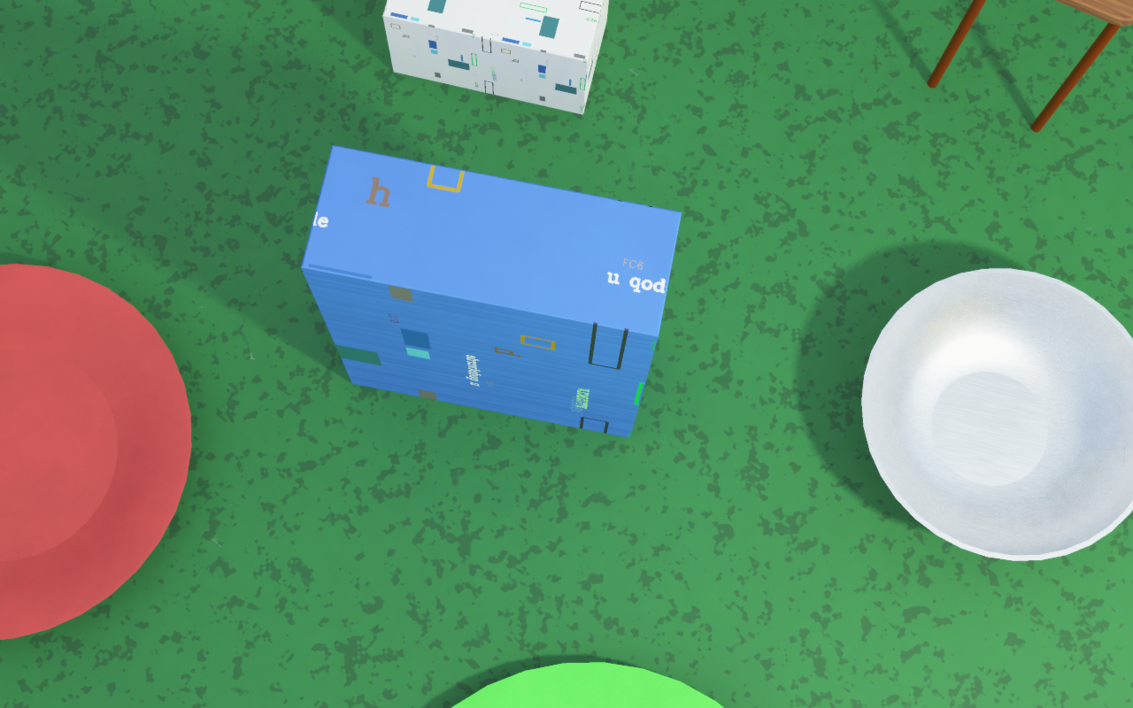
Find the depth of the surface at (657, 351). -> Depth: 0.959 m.
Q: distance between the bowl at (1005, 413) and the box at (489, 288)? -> Roughly 0.376 m.
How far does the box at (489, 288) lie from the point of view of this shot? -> Close to 0.736 m.
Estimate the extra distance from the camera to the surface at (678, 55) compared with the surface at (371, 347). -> It's 0.158 m farther away.
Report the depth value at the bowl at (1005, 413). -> Maybe 0.950 m.
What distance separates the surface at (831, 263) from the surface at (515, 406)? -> My estimate is 0.221 m.
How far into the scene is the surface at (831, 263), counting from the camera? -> 0.977 m, roughly.
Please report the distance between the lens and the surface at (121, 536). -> It's about 0.908 m away.
